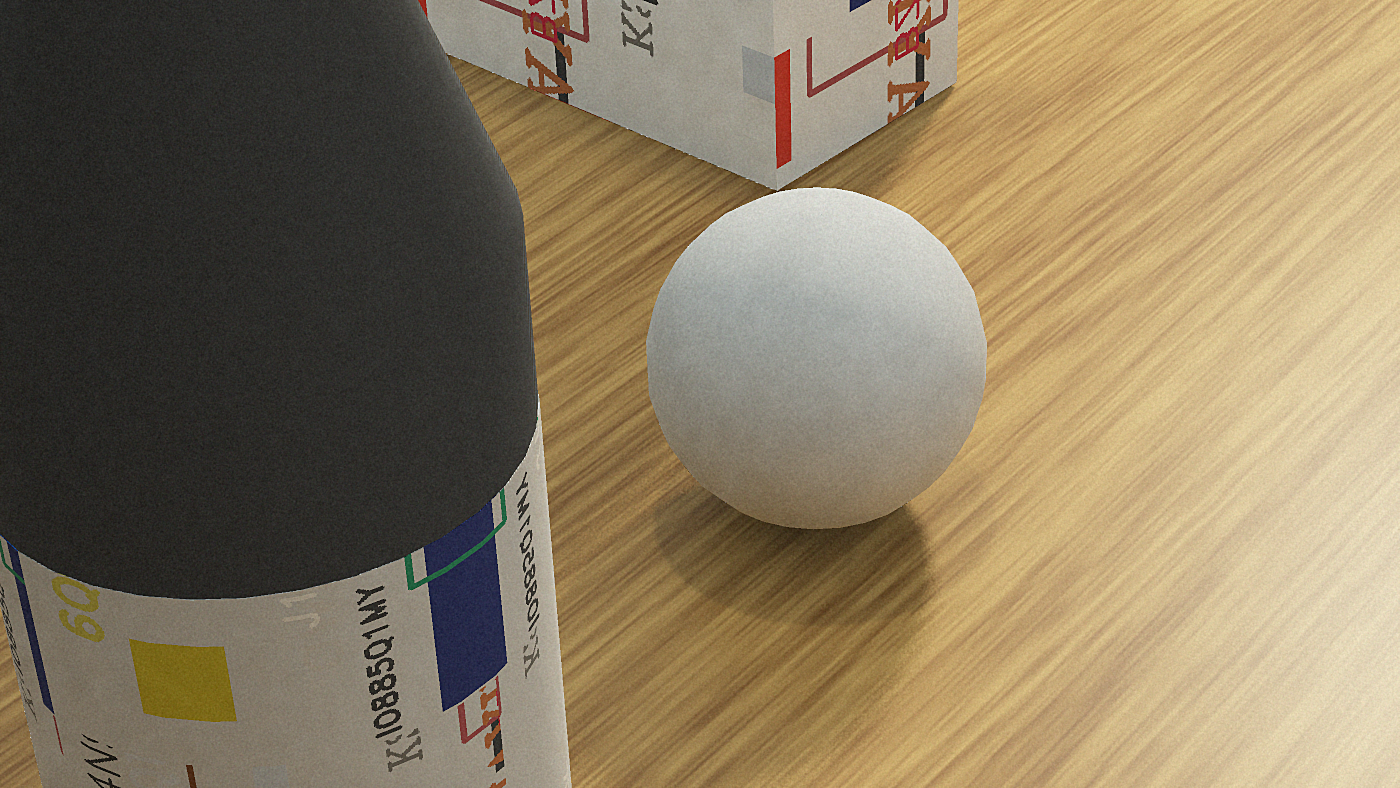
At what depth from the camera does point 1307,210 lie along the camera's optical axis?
0.54 metres

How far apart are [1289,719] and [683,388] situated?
108 mm

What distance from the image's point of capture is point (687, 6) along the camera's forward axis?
0.54 m

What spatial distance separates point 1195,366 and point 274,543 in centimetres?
26.9

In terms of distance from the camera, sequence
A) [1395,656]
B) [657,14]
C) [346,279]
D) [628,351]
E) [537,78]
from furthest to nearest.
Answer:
[537,78] → [657,14] → [628,351] → [1395,656] → [346,279]

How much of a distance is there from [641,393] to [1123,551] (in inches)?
3.78

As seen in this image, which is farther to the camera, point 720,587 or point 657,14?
point 657,14

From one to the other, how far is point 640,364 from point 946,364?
8.8cm

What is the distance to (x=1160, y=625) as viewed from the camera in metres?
0.43

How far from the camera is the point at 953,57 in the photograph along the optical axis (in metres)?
0.58

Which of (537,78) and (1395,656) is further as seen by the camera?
(537,78)

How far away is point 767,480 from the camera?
0.43 metres

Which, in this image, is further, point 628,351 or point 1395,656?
point 628,351

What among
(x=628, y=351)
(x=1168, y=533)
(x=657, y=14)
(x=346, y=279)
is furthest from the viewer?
(x=657, y=14)

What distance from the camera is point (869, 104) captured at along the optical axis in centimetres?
56.2

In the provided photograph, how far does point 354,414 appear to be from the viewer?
9.99 inches

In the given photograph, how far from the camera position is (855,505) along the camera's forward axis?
0.43 m

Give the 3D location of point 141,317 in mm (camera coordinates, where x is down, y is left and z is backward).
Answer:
(-7, 51, -246)

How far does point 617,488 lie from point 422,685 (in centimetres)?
19.3

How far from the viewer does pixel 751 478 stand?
43.0cm

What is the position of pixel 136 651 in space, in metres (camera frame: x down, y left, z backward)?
(0.026, 0.056, -0.266)

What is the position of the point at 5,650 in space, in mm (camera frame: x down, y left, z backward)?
(42, 113, -437)

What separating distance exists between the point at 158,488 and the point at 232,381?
0.56 inches
